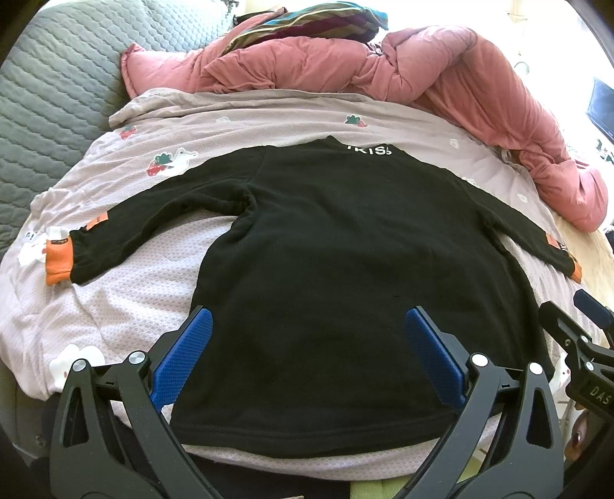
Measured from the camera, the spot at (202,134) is 0.416 metres away.
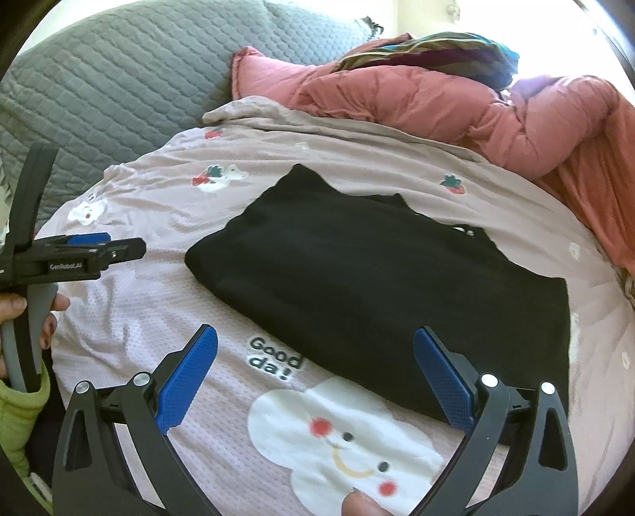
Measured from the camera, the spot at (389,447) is 0.123 metres away.
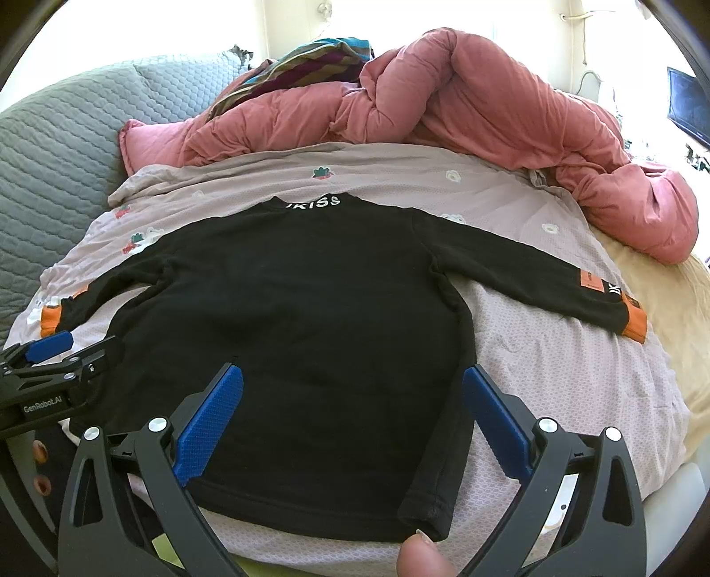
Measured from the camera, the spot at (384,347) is 0.231 metres away.
